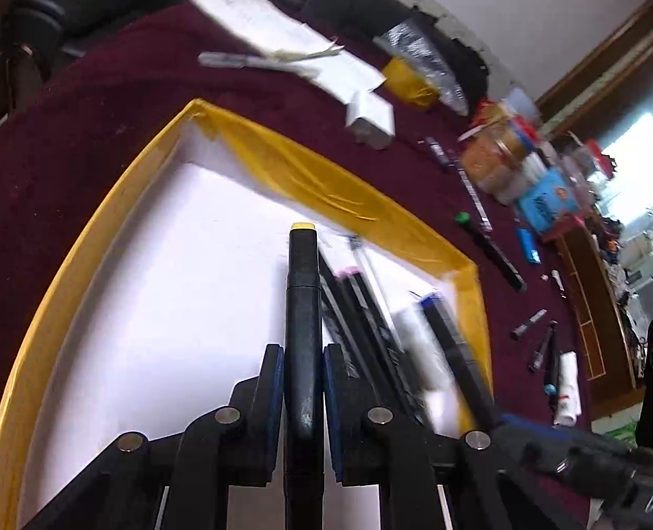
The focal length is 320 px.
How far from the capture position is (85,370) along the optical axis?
9.5 centimetres

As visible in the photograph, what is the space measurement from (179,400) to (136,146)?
0.14 meters

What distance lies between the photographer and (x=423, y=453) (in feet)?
0.21

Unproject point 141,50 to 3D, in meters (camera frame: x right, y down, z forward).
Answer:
(-0.152, -0.184, 0.192)

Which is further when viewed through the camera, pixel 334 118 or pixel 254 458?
pixel 334 118

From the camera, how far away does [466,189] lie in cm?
42.0

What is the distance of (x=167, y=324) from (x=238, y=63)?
0.828ft

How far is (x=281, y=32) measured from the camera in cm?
34.1

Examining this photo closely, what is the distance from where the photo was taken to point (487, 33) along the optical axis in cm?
119.5

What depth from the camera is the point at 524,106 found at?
0.47m

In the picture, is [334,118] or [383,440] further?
[334,118]

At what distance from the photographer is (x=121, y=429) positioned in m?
0.09

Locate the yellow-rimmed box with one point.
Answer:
(79, 264)

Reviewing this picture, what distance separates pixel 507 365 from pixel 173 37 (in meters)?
0.47

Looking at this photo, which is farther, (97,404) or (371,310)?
(371,310)

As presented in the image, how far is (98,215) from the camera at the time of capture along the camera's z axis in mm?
91

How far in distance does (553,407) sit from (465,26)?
1707 millimetres

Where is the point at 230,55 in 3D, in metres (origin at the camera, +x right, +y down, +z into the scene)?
(-0.087, -0.200, 0.248)
